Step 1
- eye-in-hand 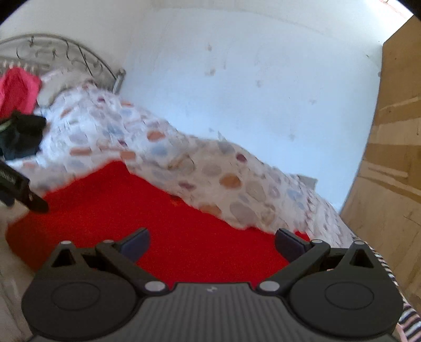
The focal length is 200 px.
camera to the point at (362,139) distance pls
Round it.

113 cm

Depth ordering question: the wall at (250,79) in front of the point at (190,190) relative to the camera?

no

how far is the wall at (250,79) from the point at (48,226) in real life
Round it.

149 cm

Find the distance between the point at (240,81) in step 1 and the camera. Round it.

133 cm

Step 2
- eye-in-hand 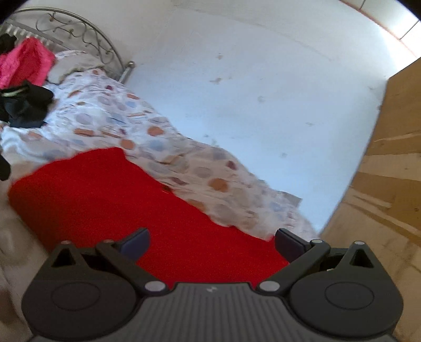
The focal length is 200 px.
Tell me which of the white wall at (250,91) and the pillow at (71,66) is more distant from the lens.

the white wall

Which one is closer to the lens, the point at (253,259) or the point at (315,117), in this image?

the point at (253,259)

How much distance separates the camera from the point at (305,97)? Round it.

130 cm

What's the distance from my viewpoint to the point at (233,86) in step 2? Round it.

142 cm

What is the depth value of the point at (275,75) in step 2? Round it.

133 cm

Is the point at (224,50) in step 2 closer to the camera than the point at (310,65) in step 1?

no

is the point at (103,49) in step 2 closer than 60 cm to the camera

no

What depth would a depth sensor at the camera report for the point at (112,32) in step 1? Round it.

118 cm

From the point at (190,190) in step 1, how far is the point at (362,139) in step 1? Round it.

143 cm

